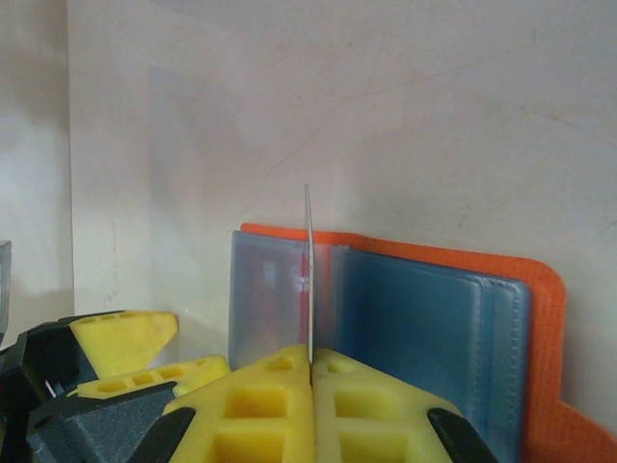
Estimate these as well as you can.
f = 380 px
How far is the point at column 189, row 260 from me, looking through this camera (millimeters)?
243 mm
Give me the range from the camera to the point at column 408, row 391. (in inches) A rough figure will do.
3 in
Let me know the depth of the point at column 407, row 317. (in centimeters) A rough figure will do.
11 cm
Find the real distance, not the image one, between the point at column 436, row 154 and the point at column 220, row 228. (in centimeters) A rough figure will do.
13 cm
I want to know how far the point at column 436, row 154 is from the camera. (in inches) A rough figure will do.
4 in
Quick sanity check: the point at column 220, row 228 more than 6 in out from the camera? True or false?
true
